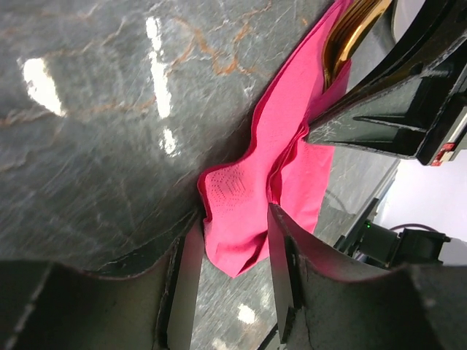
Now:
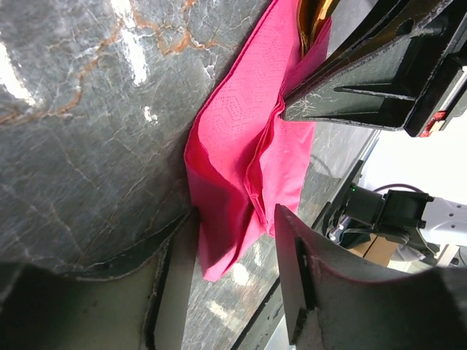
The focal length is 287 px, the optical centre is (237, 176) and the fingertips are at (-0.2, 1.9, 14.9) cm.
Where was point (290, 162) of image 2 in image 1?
[311, 182]
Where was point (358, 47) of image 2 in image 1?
[375, 83]
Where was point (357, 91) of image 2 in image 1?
[374, 121]
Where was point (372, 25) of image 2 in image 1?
[388, 66]
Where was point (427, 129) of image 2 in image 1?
[437, 158]
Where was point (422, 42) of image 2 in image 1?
[432, 82]
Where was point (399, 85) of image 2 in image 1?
[412, 118]
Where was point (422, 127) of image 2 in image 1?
[432, 156]
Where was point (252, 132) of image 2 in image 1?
[278, 149]
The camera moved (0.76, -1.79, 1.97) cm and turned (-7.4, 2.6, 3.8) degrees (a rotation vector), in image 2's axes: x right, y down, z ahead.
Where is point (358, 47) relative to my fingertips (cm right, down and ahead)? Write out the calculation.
In image 1: (375, 83)
Lens distortion: small, but the parallax is too slight for a reliable depth
Depth by eye ~ 16.6 cm
Right of the camera ~ 7.1 cm
Down from the camera ~ -7.6 cm
Offset = (right, down, depth) - fingertips = (7.1, -7.6, 16.6) - (-0.2, 1.9, 14.9) = (7.3, -9.5, 1.7) cm
Between the fingers? no
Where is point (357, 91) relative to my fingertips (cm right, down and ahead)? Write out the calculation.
In image 1: (374, 121)
Lens distortion: small
With the camera's turn undone = (374, 121) rotated by (7.4, -2.6, -3.8) degrees = (358, 74)
Shift in y = 74 - 91 = -17 px
Pixels from centre = 74 - 176 = -102 px
Depth = (focal length * move down - pixels from centre * move ahead) / shift = (287 * (-1.79) - (-102) * 1.97) / (-17) = (-513.73 - (-200.94)) / (-17) = -312.79 / (-17) = 18.4 cm
Right of the camera = (x - centre x) * depth / focal length = (357 - 237) * 18.4 / 287 = 7.7 cm
Down from the camera = (y - centre y) * depth / focal length = (91 - 176) * 18.4 / 287 = -5.4 cm
Offset = (right, down, depth) - fingertips = (7.7, -5.4, 18.4) - (-0.2, 1.9, 14.9) = (7.9, -7.3, 3.5) cm
Between the fingers? no
